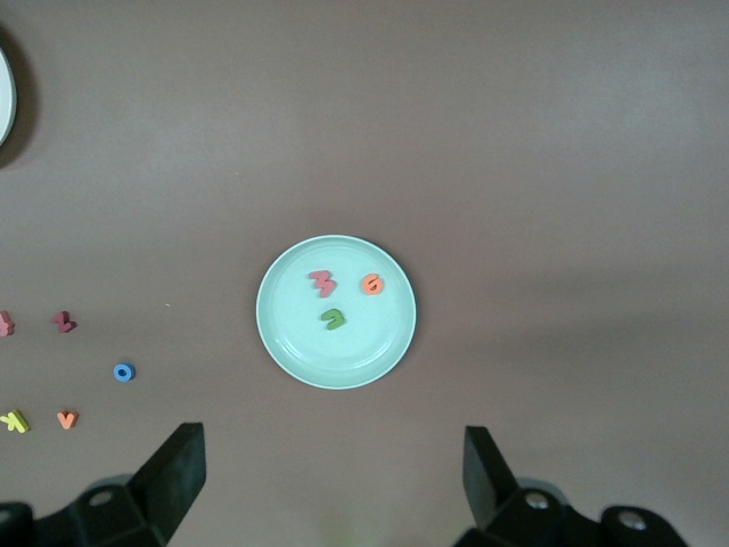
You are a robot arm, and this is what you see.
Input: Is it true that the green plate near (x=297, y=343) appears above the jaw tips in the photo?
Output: yes
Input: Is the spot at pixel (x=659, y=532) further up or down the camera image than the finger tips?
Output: down
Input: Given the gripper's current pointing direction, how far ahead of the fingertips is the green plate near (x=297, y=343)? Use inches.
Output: 16.0 inches
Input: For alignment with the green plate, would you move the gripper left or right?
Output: left
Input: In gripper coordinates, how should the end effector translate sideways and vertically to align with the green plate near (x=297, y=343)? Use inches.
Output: left by 3.0 inches, down by 3.0 inches
